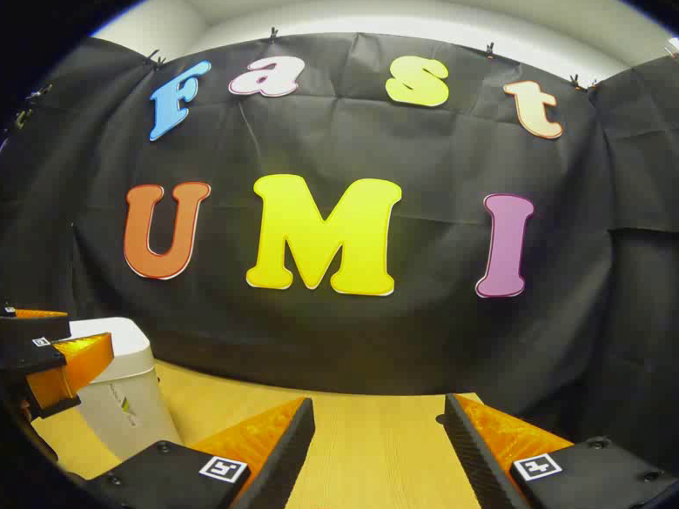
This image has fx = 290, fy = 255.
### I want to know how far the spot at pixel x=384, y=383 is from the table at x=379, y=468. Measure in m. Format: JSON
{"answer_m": 0.323}

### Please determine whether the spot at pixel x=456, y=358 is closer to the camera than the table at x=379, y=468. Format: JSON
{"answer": false}

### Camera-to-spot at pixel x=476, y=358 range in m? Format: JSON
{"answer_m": 0.666}

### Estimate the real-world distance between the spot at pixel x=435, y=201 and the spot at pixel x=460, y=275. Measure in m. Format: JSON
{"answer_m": 0.221}

